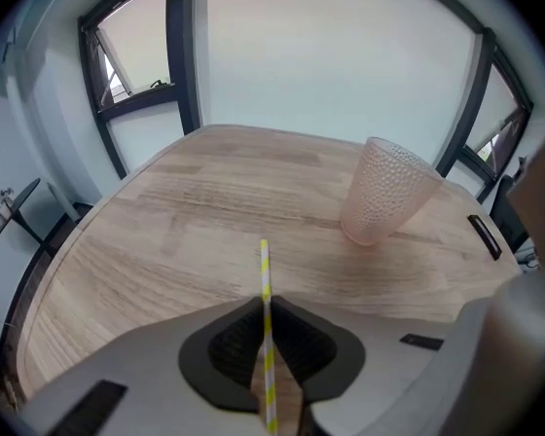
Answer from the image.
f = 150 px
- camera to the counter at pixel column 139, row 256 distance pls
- About 11.2 cm.
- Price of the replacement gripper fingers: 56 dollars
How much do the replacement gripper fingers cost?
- The replacement gripper fingers cost 56 dollars.
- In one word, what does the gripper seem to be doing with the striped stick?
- Holding
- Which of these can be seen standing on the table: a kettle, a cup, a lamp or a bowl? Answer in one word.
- Cup
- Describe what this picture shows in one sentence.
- A gripper with black fingertips holds a yellow and white striped straw over a light wooden table, with a textured, see-through pinkish cup on it and windows behind.
